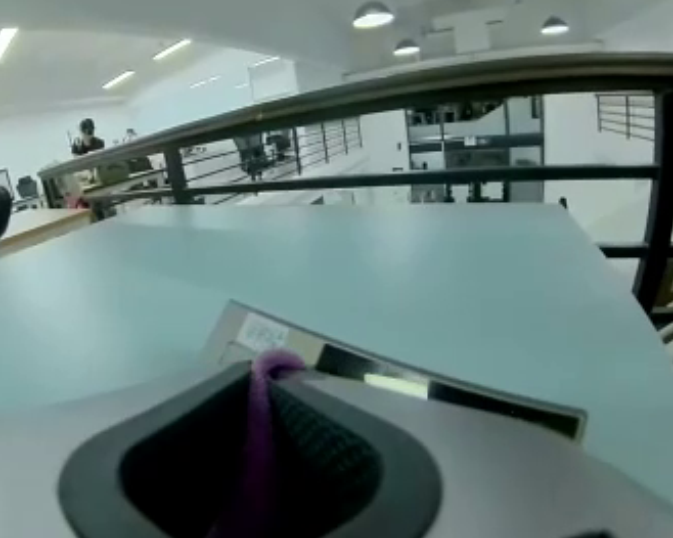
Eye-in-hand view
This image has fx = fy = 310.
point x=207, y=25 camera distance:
242.7 cm
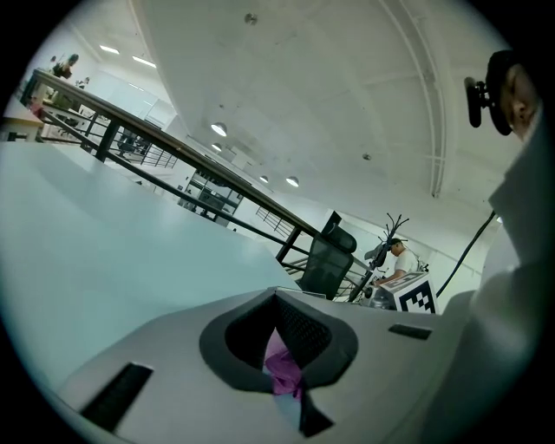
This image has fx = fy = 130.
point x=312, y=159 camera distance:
410.2 cm
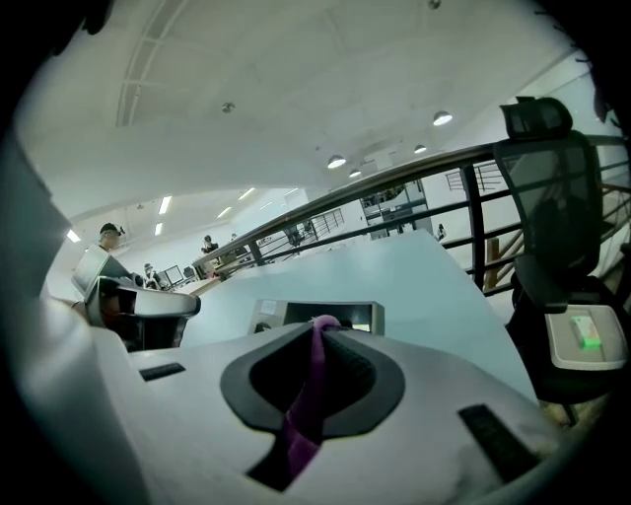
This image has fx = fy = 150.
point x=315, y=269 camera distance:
55.9 cm
